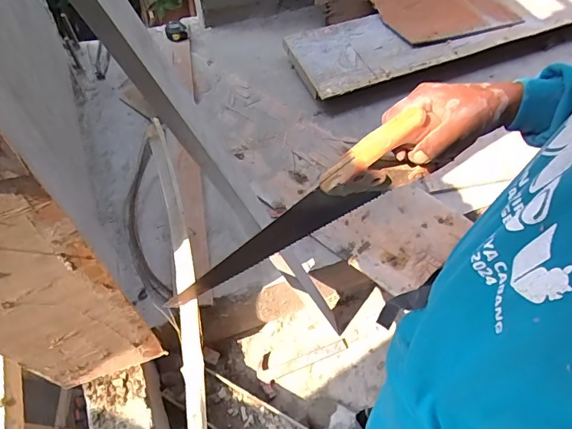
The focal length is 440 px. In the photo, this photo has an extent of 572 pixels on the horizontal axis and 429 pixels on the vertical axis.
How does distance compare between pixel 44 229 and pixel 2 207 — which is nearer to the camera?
pixel 2 207

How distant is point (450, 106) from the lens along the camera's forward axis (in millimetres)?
426

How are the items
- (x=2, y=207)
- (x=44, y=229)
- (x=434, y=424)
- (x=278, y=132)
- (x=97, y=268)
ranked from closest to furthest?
(x=434, y=424) → (x=2, y=207) → (x=44, y=229) → (x=97, y=268) → (x=278, y=132)

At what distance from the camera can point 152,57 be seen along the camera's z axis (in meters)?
0.538

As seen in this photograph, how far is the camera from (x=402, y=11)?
1.638m

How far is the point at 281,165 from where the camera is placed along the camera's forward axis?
1.362 m

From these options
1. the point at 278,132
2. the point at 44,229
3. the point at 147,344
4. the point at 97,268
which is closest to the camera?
the point at 44,229

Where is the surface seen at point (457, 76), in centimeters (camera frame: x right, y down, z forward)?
(61.1, -49.1, 157.3)

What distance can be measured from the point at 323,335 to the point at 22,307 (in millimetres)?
903

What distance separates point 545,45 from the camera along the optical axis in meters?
1.602

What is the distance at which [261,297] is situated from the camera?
1183mm

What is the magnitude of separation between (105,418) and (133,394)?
2.88 inches

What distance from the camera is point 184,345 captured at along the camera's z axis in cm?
65.2

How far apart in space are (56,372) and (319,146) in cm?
93.2

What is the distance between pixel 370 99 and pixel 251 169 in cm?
51.6

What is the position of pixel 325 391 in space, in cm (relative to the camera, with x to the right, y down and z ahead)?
(11.5, 51.4, 128.2)

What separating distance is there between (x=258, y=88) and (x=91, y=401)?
1080 mm

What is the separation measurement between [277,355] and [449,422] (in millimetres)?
969

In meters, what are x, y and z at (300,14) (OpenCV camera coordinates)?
(0.061, -0.815, 1.792)

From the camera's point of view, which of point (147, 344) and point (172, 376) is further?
point (172, 376)

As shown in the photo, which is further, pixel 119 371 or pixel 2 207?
pixel 119 371

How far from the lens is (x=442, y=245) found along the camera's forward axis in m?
1.210

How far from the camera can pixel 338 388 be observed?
1.284m
